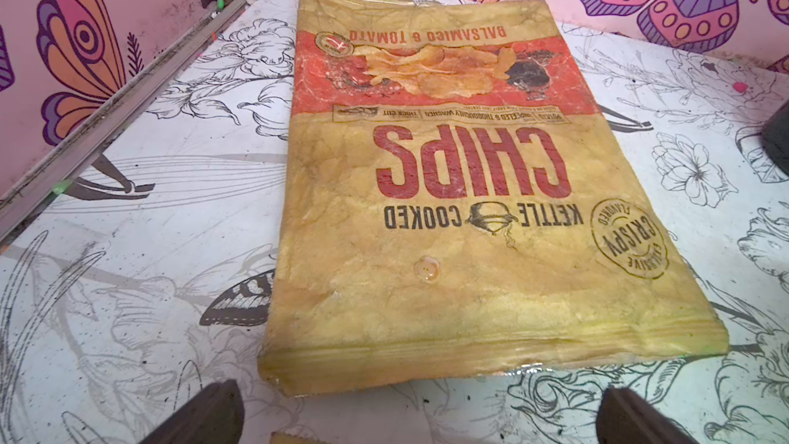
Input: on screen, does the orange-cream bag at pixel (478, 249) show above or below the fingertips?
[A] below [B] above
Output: [B] above
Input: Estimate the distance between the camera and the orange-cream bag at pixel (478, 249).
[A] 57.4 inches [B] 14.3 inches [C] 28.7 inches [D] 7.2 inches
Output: [D] 7.2 inches
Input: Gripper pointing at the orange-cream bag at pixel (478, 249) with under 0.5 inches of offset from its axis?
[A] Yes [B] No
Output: [B] No
